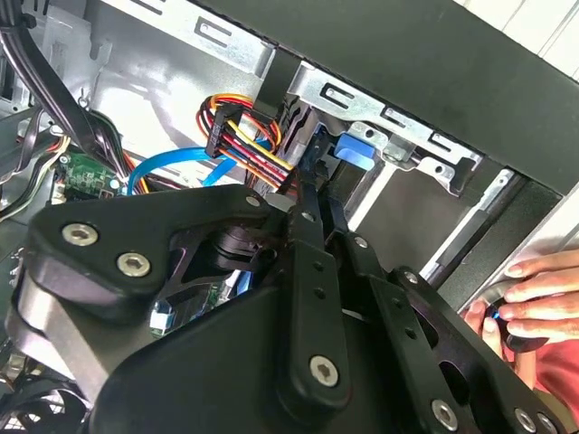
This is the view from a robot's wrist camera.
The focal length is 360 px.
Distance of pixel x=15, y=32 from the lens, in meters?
0.146
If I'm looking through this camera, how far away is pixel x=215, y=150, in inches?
6.1
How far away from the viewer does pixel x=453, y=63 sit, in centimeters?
12.2
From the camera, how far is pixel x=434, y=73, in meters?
0.123
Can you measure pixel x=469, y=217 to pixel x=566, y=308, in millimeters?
269
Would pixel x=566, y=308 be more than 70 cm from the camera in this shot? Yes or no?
no
